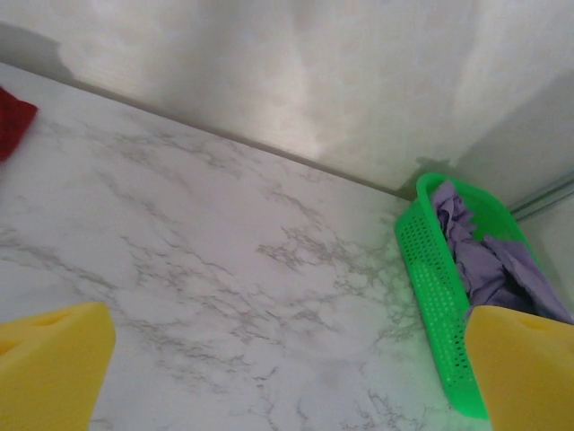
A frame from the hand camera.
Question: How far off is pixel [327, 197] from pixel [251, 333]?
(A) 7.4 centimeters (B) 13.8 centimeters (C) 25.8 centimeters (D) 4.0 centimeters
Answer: (C)

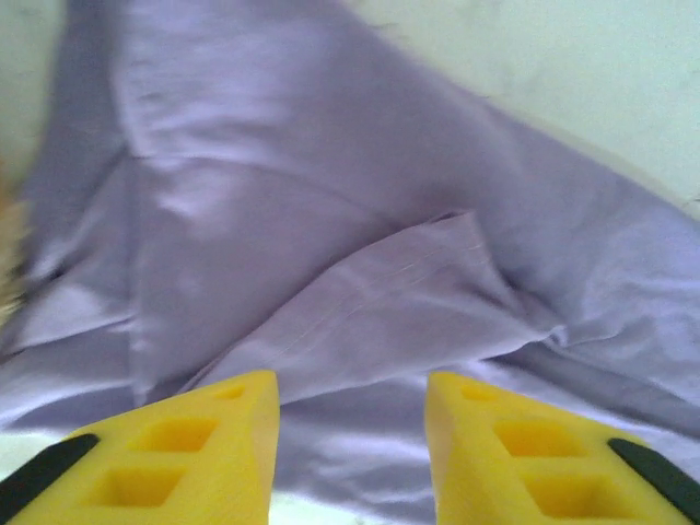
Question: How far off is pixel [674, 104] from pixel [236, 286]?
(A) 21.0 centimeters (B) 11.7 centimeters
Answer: (A)

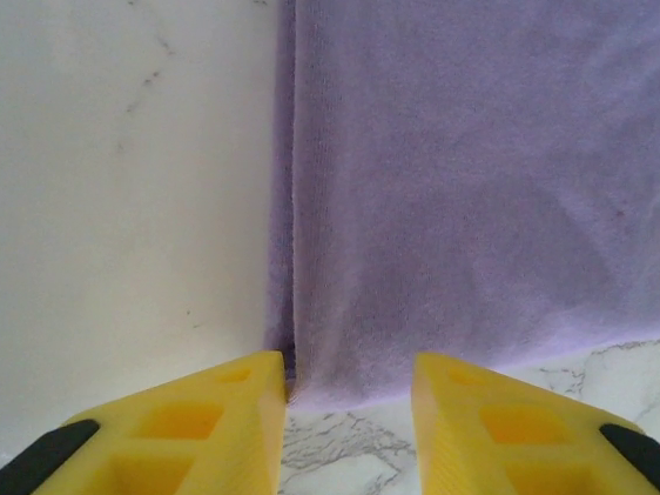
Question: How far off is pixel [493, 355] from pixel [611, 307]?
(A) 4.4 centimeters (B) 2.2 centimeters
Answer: (A)

